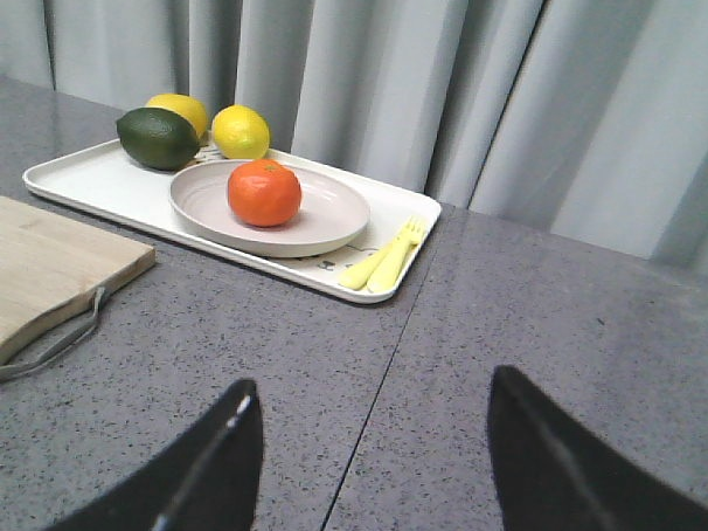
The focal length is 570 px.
> how much to nudge the hand left or right for the orange at pixel (263, 192)
[inches]
Left by 4.0 in.
> Operator check: the wooden cutting board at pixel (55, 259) left or right of TCP?
Left.
> Forward distance along the gripper's pointing direction, fingertips to the orange at pixel (263, 192)? [inches]
17.0 in.
> What's the forward offset of the wooden cutting board from the fingertips along the tool axis? [inches]
12.5 in.
